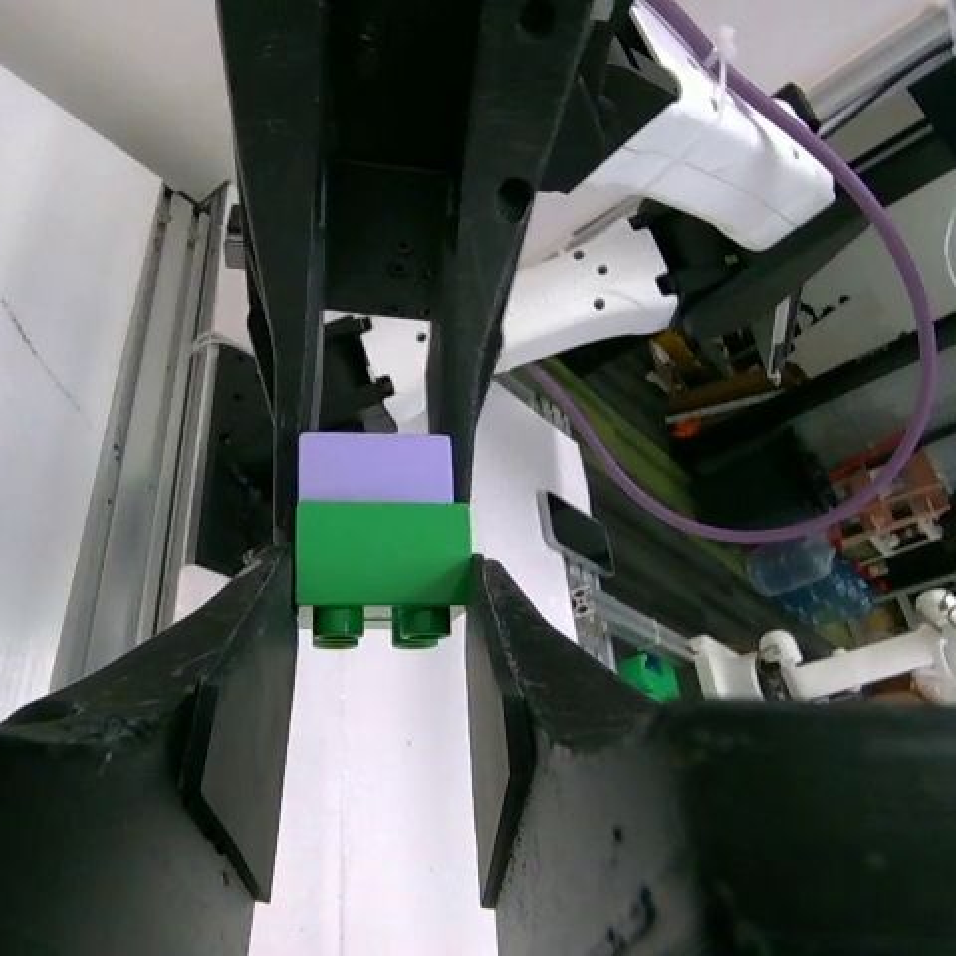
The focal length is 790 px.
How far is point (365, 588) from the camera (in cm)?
13.9
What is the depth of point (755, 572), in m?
4.257
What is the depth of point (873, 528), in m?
4.272
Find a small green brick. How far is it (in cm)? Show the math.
Location: (363, 552)
Edges: (297, 554), (471, 554)
Span in the image = 471 − 297 = 174 px
True span ≈ 3.1 cm
Depth = focal length × true span ÷ span in the image = 790 × 3.1 ÷ 174 = 14.1 cm
